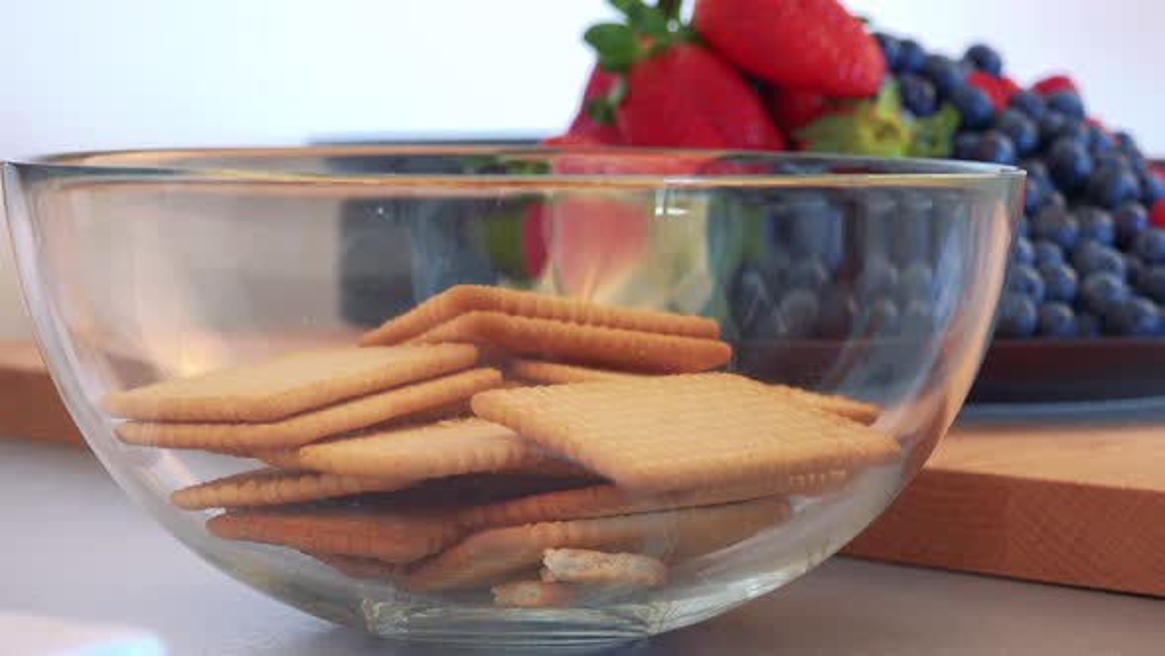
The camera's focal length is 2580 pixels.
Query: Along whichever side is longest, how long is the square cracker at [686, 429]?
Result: Approx. 2.6 inches.
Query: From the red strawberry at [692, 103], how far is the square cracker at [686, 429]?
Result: Approx. 11.1 inches.
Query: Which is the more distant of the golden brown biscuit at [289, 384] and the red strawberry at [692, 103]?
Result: The red strawberry.
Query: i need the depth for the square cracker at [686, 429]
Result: Approx. 15.7 inches.
